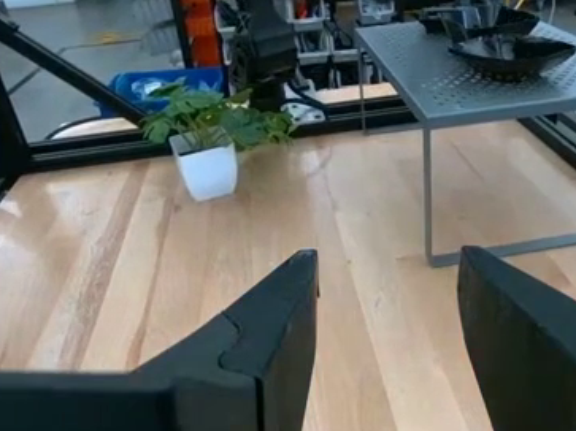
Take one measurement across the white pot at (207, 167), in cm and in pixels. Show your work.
Real span ≈ 6.6 cm
Edges: (180, 167), (237, 167)
Apparent span = 237 − 180 = 57 px
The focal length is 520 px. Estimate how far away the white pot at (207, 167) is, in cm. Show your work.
Distance from the camera = focal length × real span / apparent span = 520 × 6.6 / 57 = 60.2 cm
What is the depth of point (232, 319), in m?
0.072
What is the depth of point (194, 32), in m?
2.622
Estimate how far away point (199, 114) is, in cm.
57.7
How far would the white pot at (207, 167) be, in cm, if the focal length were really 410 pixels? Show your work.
Distance from the camera = focal length × real span / apparent span = 410 × 6.6 / 57 = 47.5 cm
